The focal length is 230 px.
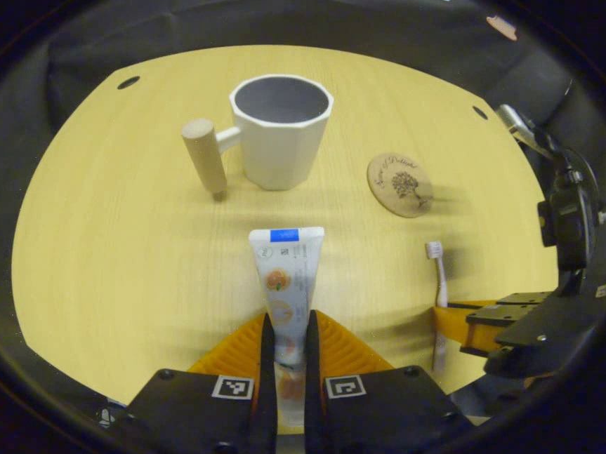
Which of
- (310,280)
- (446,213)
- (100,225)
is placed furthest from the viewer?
(446,213)

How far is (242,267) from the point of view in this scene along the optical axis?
0.199 m

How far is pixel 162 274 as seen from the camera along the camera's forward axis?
0.183m

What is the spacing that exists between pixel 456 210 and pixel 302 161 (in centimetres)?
23.0

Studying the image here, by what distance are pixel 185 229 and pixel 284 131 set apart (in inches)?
5.65

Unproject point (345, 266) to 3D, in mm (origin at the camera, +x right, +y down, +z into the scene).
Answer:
(41, 44, 212)

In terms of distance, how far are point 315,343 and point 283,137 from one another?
0.152 metres

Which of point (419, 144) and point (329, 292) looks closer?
point (329, 292)

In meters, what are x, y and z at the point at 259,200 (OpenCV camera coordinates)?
(-0.044, -0.031, 0.226)

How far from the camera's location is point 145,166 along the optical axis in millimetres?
220

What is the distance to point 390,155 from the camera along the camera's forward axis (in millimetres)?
270

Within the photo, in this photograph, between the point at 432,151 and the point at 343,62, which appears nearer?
the point at 432,151

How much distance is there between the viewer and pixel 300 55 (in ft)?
1.210

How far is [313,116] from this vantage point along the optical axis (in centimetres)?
19.3

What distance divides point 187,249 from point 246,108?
0.538 feet

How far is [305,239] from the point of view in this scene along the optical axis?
4.08 inches

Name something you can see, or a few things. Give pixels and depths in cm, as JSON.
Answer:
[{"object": "toothpaste", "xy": [286, 275], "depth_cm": 10.7}]

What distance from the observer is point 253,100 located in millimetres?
177
